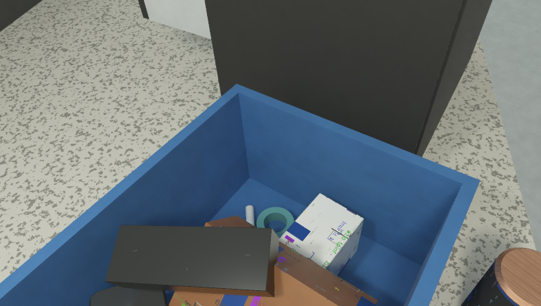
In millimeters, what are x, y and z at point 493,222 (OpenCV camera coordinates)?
(309, 96, 539)

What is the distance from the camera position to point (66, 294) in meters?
0.377

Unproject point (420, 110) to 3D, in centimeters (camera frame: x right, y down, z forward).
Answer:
(17.6, -5.0, 45.6)

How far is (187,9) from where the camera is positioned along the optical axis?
59.0 centimetres

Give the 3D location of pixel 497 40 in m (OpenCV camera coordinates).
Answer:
(1.333, -0.664, 2.281)

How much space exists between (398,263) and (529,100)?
1.824 meters

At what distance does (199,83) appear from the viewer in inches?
31.19

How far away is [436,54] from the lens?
0.402 m

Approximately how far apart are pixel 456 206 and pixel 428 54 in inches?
6.31

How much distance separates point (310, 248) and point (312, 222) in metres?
0.035

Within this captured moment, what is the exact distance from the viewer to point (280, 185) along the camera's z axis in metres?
0.572

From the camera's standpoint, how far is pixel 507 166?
606mm

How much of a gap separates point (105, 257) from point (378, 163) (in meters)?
0.304

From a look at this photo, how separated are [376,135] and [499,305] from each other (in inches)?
9.38

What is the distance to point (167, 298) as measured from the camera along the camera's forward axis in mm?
483

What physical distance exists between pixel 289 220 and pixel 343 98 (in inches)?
7.01

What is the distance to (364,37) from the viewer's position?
0.435m

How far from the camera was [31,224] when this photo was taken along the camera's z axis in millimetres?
572
